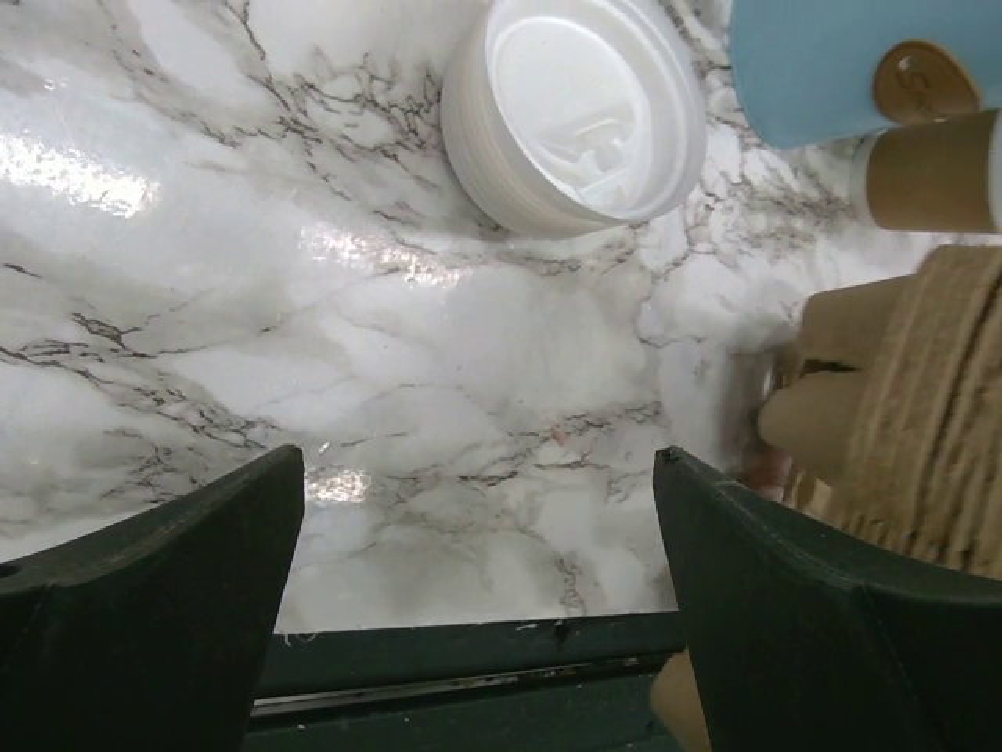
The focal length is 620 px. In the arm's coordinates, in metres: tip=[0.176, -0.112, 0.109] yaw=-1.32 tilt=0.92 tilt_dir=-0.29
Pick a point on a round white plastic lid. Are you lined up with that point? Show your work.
Round white plastic lid: at (592, 82)
Spot straight below the gripper: (338, 404)
Gap right in the image ≈ 0.083 m
Gap up in the image ≈ 0.118 m
Image right, in the arm's axes = (cos(yaw), sin(yaw)) = (cos(-1.32), sin(-1.32)) = (0.248, -0.969)
Image up, in the arm's axes = (-sin(yaw), cos(yaw)) = (0.969, 0.248)
Move = gap right * image right + gap up * image up = 0.083 * (0.248, -0.969) + 0.118 * (0.969, 0.248) = (0.135, -0.051) m
Goal = tip + move = (0.176, -0.112) + (0.135, -0.051) = (0.311, -0.163) m
Length of the move = sqrt(0.135^2 + (-0.051)^2) = 0.144 m
Lined up (within 0.02 m)? 0.144 >= 0.02, so no
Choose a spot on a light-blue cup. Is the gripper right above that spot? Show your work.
Light-blue cup: at (808, 58)
Spot straight below the gripper: (338, 404)
Gap right in the image ≈ 0.224 m
Gap up in the image ≈ 0.157 m
Image right, in the arm's axes = (cos(yaw), sin(yaw)) = (cos(-1.32), sin(-1.32)) = (0.248, -0.969)
Image up, in the arm's axes = (-sin(yaw), cos(yaw)) = (0.969, 0.248)
Move = gap right * image right + gap up * image up = 0.224 * (0.248, -0.969) + 0.157 * (0.969, 0.248) = (0.208, -0.178) m
Goal = tip + move = (0.176, -0.112) + (0.208, -0.178) = (0.384, -0.290) m
Length of the move = sqrt(0.208^2 + (-0.178)^2) = 0.274 m
Lined up (within 0.02 m)? 0.274 >= 0.02, so no
